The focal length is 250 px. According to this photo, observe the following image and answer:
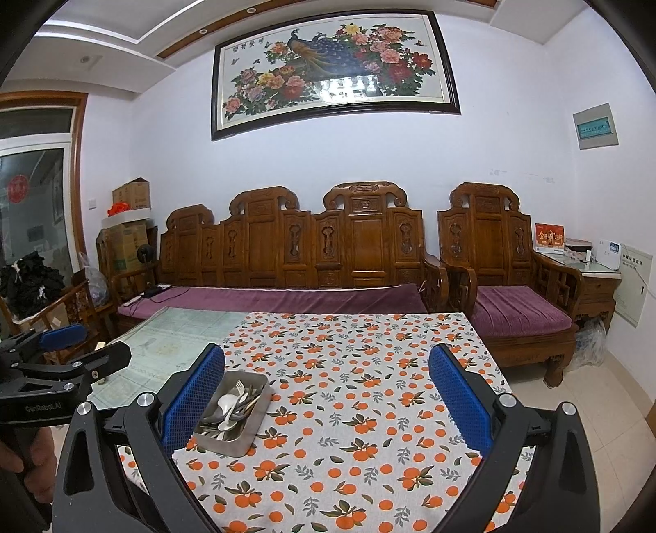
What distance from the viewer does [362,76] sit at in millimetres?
1283

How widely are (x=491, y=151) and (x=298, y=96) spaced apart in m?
1.356

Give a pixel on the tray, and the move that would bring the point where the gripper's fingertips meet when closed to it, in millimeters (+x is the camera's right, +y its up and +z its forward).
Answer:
(242, 445), offset (-152, -266, 232)

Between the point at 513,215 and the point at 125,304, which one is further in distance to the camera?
the point at 125,304

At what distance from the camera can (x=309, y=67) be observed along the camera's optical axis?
4.335 ft

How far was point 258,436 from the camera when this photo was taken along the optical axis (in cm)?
41.4

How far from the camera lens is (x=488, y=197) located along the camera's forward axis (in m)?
1.316

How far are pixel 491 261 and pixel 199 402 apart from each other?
5.543 ft

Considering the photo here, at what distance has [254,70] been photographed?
4.541ft

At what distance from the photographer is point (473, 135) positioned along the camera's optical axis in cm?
125.9

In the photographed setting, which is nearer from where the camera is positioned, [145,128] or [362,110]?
[362,110]

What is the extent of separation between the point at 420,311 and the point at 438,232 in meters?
0.612

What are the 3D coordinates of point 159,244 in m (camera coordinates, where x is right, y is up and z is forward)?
(-1.527, 0.291, 1.940)

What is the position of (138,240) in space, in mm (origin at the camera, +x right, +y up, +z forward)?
(-1624, 314, 1732)

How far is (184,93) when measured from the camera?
1541 mm

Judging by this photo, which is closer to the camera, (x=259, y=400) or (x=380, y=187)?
(x=259, y=400)

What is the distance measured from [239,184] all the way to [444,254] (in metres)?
1.484

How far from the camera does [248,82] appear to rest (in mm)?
1423
